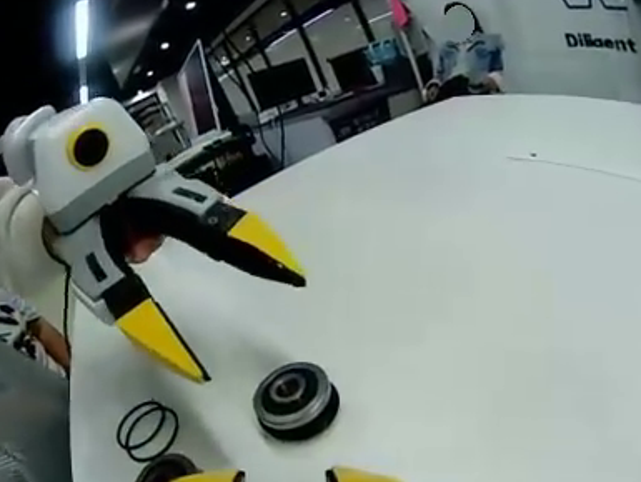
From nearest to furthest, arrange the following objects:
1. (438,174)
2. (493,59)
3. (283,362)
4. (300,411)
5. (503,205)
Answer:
1. (300,411)
2. (283,362)
3. (503,205)
4. (438,174)
5. (493,59)

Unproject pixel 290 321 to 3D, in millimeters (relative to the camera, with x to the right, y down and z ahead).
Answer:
(-21, 58, 252)

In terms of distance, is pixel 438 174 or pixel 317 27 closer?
pixel 438 174

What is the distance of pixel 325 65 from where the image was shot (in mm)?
4000

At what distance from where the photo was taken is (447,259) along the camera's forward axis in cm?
25.8

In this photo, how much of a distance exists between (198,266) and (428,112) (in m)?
0.742

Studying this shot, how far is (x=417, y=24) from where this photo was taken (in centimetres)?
212.6

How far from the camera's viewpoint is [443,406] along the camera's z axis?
14.8 centimetres

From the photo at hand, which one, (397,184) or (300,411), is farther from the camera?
(397,184)

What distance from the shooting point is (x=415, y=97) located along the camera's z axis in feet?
7.693

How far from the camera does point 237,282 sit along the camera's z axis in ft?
1.099

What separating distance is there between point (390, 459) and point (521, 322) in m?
0.109

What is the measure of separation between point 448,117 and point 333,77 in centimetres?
370.1

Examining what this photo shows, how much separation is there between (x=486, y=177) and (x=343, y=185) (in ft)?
0.666

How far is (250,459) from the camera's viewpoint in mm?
151

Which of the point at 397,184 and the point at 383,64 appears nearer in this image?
the point at 397,184

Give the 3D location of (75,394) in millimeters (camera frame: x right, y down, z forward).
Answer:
(-230, 137, 250)

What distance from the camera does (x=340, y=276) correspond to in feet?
0.935

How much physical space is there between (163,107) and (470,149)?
5509 millimetres

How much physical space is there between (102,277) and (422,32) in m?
2.644

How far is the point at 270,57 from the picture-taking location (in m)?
4.470

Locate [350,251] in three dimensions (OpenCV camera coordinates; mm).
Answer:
(27, 9, 318)

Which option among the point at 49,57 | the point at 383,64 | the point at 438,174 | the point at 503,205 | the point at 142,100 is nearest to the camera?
the point at 503,205
